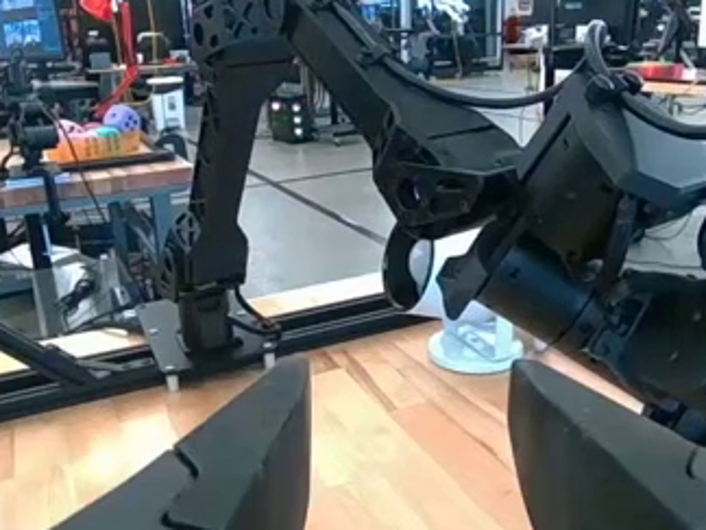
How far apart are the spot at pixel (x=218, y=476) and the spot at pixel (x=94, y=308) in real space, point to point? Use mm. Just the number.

2872

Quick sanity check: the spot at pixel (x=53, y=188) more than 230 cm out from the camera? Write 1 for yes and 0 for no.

0

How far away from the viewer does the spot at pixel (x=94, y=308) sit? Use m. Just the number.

2.758

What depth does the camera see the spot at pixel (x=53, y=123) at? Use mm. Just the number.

1924

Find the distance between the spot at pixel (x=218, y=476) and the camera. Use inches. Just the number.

2.7

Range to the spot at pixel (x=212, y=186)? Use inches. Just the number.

26.9

